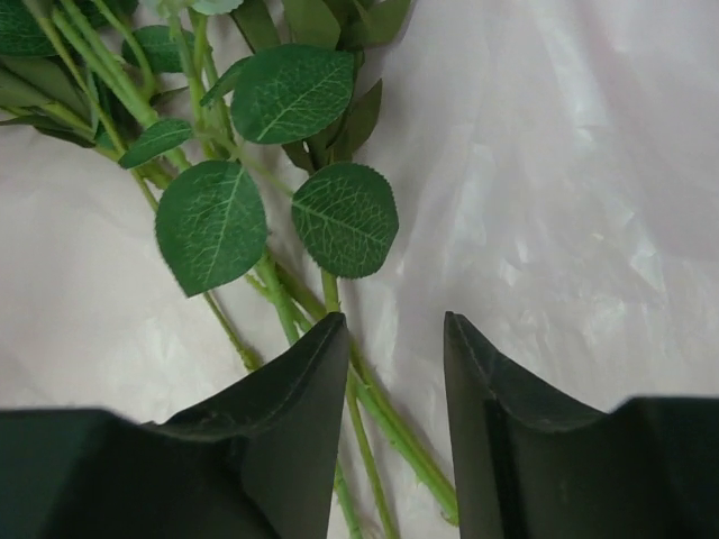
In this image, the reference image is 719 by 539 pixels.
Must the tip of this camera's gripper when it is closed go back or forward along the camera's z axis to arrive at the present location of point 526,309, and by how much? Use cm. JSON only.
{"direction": "forward", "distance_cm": 3.7}

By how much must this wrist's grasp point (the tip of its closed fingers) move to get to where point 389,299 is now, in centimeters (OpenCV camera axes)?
(0.7, -0.5, 4.5)

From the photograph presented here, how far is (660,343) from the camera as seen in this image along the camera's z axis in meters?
0.179

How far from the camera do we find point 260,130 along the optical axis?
0.445ft

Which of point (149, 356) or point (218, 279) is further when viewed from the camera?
point (149, 356)

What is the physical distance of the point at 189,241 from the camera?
146mm

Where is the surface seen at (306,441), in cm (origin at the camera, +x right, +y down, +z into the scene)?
(-0.9, 3.0, 8.4)

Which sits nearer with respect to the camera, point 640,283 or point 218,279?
point 218,279

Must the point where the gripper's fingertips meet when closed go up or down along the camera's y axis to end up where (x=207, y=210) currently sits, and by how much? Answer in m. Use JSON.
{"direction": "up", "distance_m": 0.034}

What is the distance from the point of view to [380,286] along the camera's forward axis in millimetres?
194

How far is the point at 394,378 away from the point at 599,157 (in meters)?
0.118

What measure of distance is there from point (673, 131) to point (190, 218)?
175mm

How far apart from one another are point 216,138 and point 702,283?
0.184 meters

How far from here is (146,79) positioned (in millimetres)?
189

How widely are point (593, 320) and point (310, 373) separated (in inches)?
5.24

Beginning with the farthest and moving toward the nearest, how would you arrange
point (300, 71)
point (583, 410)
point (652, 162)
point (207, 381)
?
point (207, 381), point (652, 162), point (300, 71), point (583, 410)

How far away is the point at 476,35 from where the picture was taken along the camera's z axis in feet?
0.595

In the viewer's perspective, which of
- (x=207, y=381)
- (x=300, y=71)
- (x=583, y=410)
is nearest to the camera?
(x=583, y=410)

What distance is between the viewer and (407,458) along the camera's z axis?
0.193m

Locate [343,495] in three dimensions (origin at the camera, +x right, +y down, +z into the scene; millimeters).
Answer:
(-6, 93, 199)

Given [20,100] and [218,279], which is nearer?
[218,279]

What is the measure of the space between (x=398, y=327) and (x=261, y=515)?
5.29 inches

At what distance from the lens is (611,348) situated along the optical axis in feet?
0.598

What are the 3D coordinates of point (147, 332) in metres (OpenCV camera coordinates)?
(-0.088, 0.027, 0.209)

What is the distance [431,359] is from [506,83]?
0.112 m

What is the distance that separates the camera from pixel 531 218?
7.21 inches

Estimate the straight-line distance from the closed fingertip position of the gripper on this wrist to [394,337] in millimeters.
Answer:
48
